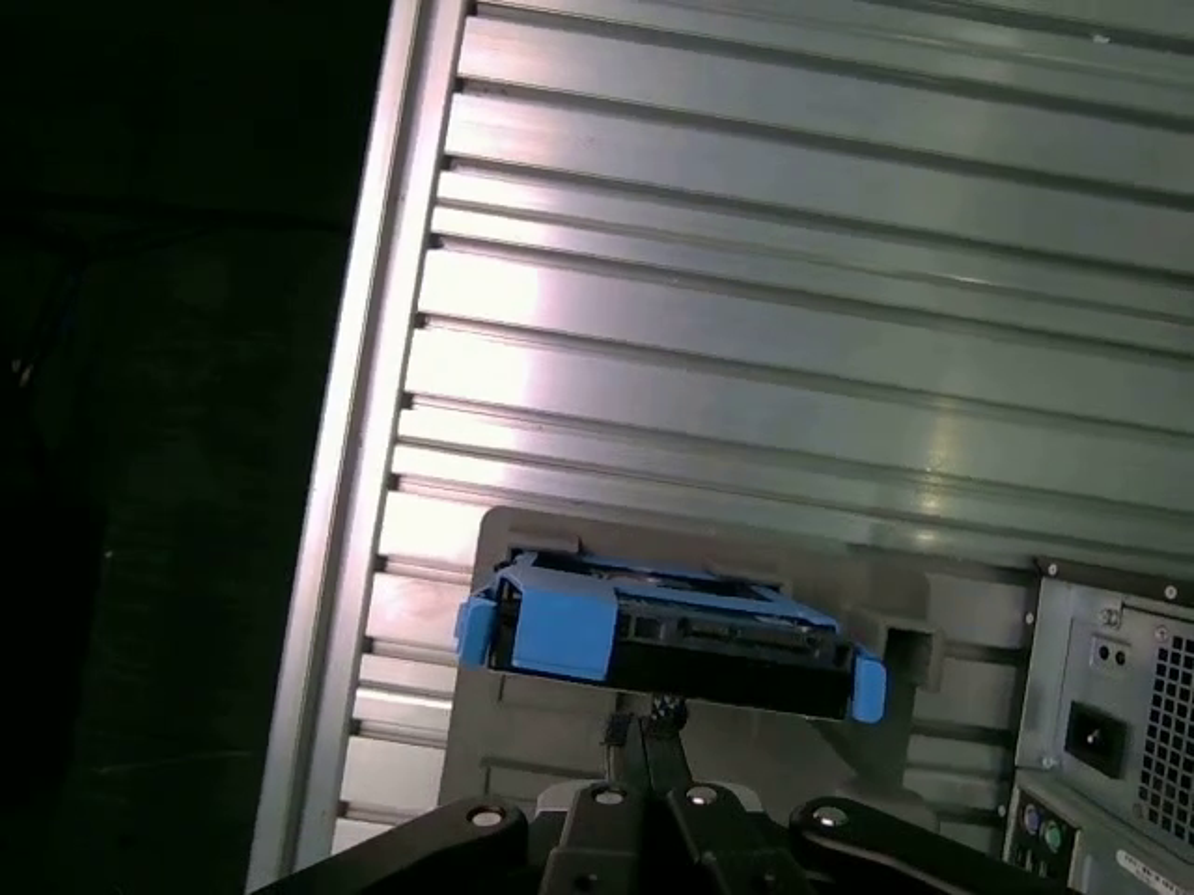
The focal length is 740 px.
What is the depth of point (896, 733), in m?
0.354
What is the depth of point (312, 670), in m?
0.355
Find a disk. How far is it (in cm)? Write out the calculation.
Position in the image: (663, 644)
Opposite edges: (463, 602), (881, 661)
Size in pixels = sqrt((881 - 463)^2 + (661 - 602)^2) = 422 px
True size: about 11.4 cm
Depth = focal length * true size / size in pixels = 740 * 11.4 / 422 = 20.0 cm
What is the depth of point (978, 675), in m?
0.360
